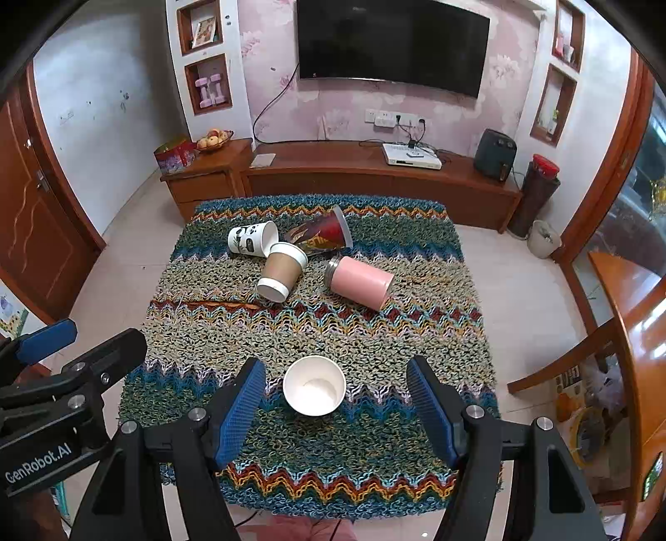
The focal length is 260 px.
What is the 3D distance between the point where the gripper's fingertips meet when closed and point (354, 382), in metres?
0.256

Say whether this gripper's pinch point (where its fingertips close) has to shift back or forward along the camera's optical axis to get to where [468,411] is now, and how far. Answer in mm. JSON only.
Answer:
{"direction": "back", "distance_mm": 54}

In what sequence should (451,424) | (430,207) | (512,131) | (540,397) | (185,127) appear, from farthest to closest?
(185,127) > (512,131) > (540,397) > (430,207) > (451,424)

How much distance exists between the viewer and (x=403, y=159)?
1.269m

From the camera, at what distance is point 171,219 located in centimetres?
164.2

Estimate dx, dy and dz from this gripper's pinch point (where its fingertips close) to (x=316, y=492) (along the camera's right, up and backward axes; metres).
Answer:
(-0.029, -0.235, -0.145)

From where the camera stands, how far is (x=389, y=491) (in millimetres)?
272

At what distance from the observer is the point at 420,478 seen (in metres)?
0.280

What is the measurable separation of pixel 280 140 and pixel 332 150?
40.7 centimetres

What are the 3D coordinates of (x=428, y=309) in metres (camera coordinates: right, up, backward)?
(0.160, -0.027, -0.431)

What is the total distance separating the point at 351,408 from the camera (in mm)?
345

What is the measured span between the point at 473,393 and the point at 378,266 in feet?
0.948

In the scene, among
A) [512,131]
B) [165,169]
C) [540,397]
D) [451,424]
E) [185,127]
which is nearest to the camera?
[451,424]

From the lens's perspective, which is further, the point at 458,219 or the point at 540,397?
the point at 458,219

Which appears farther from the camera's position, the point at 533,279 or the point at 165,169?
the point at 533,279

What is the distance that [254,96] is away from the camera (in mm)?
1212

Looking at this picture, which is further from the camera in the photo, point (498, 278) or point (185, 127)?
point (185, 127)

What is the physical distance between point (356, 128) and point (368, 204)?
1.188 meters

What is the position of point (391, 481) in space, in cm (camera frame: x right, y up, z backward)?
(7.5, -25.9, -28.1)

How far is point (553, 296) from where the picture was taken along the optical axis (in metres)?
1.256

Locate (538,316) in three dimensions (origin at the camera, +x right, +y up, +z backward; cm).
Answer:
(119.7, -13.3, -117.8)

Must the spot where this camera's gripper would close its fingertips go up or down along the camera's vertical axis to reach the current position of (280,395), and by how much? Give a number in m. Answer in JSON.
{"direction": "down", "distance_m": 0.114}

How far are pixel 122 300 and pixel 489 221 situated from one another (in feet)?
8.208

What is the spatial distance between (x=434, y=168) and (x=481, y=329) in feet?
3.999

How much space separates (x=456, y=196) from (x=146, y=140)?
2.874 meters

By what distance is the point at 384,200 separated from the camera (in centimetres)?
61.1

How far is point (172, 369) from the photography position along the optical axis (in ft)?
1.211
